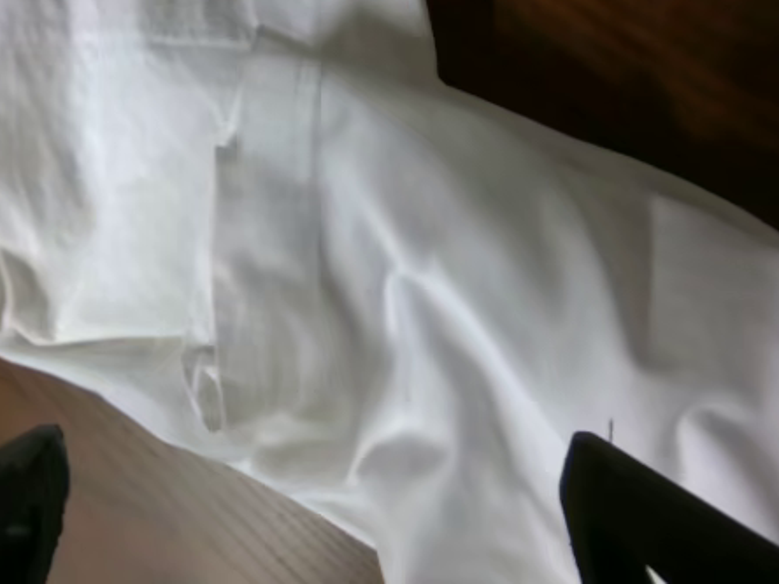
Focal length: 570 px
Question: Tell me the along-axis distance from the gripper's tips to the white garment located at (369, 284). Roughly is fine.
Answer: 0.09 m

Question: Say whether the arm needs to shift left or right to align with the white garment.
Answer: right

